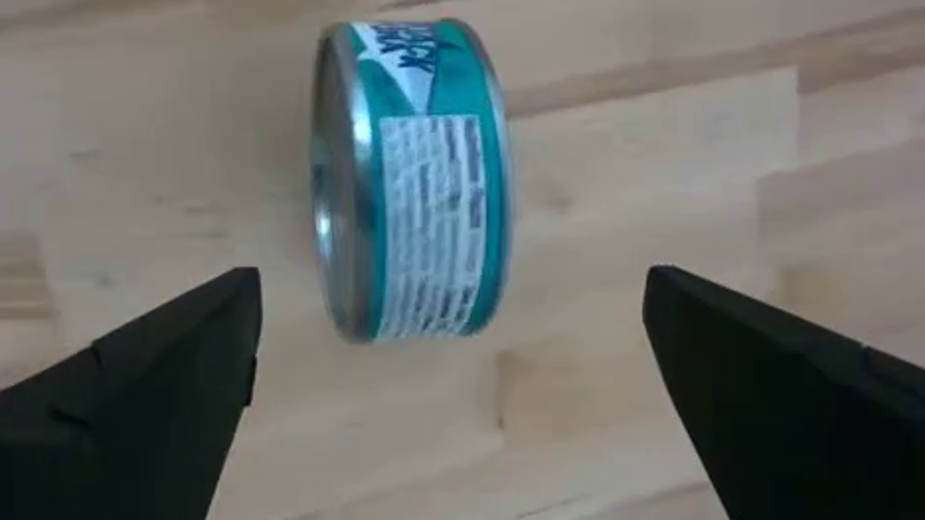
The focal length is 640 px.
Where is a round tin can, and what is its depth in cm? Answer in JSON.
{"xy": [408, 139], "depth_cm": 13.1}
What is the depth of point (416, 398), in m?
0.24
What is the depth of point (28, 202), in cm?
19.0
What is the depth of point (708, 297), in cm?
9.1
